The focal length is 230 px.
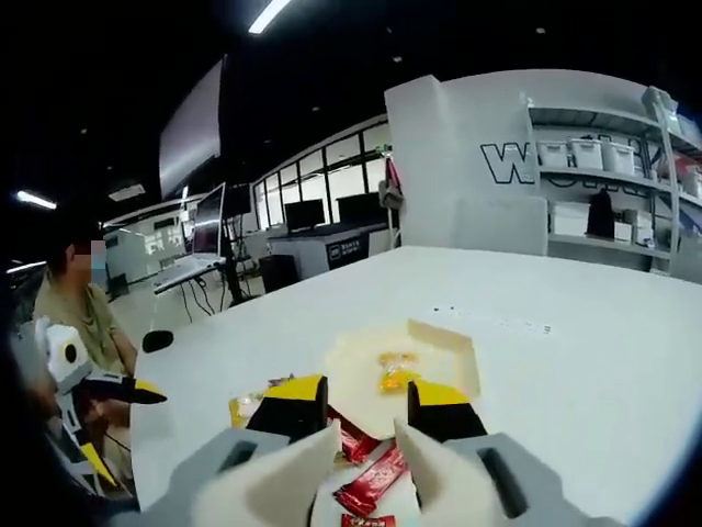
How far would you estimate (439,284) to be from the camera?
1.943ft

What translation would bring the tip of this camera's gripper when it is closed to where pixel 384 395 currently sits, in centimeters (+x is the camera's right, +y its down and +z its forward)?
(1.3, 8.7, 12.0)

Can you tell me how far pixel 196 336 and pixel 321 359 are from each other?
0.341m

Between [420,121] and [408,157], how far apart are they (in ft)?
1.560

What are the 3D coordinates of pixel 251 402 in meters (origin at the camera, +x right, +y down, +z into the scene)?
(-0.139, 0.157, 0.230)

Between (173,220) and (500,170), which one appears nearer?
(500,170)

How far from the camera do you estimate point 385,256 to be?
3.294 ft

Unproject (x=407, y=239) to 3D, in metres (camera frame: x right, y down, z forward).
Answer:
(0.514, -0.416, 2.680)

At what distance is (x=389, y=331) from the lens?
14.15 inches

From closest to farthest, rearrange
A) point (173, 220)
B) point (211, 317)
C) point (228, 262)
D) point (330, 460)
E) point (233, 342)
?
1. point (330, 460)
2. point (233, 342)
3. point (211, 317)
4. point (228, 262)
5. point (173, 220)

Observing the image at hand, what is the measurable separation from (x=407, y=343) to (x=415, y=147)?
100.66 inches

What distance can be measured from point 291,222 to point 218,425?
108.44 inches

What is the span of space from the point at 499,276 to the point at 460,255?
0.298 metres

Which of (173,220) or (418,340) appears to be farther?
(173,220)

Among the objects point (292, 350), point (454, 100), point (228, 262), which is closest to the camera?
point (292, 350)

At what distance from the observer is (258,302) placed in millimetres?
614

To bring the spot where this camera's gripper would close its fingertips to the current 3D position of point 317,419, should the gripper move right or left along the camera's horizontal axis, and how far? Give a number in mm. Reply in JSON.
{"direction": "left", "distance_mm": 27}

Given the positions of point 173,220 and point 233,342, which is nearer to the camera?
point 233,342

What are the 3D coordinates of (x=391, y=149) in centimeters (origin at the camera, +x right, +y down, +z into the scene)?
(40.3, -186.7, 307.5)

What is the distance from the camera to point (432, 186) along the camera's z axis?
233.6 centimetres

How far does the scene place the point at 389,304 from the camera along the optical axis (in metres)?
0.513

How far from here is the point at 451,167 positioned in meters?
2.162

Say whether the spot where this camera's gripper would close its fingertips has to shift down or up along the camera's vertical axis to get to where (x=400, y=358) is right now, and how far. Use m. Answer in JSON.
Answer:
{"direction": "down", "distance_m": 0.052}

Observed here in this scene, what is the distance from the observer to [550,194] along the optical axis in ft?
5.405

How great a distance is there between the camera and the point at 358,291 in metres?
0.620

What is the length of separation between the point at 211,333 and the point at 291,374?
29.4 centimetres

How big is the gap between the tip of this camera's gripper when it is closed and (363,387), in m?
0.162
